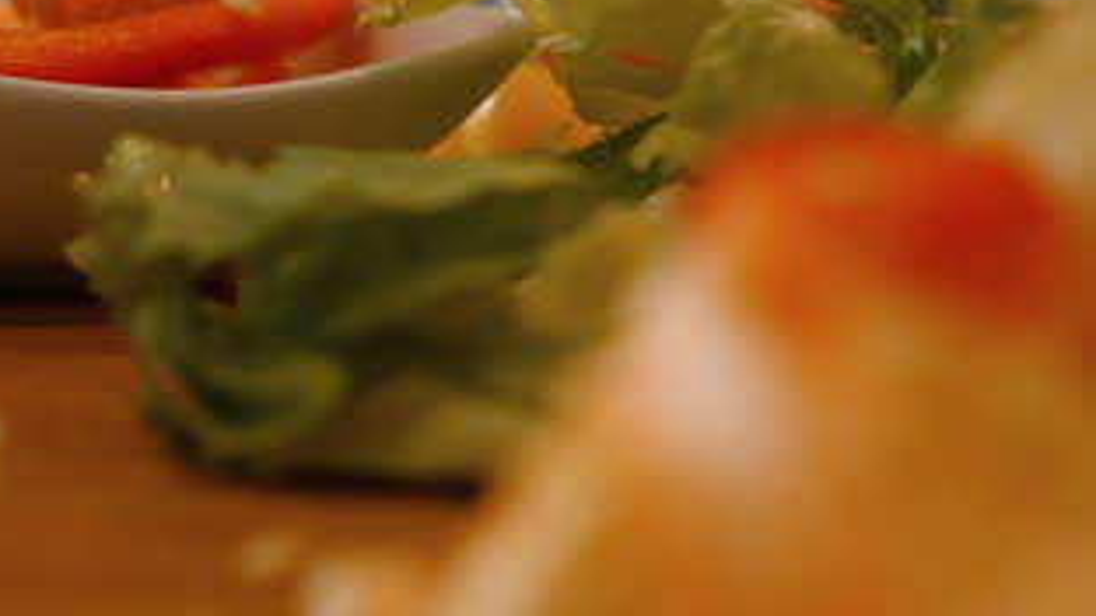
Which is nearer to us in this shot, the red pepper slice at (127, 22) or the green lettuce leaf at (337, 299)? -> green lettuce leaf
need distance the green lettuce leaf at (337, 299) to the red pepper slice at (127, 22)
Use cm. -> 9.6
